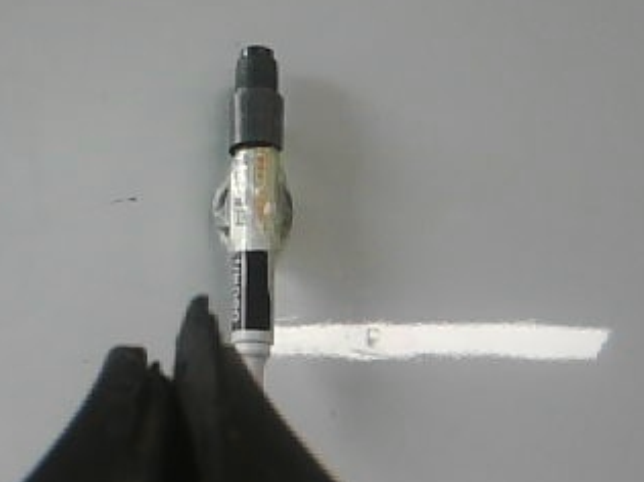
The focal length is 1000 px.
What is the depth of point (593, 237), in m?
0.38
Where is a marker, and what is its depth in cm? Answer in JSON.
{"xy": [256, 205], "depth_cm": 36.0}
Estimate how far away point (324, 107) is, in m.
0.39
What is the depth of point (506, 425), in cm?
36.5
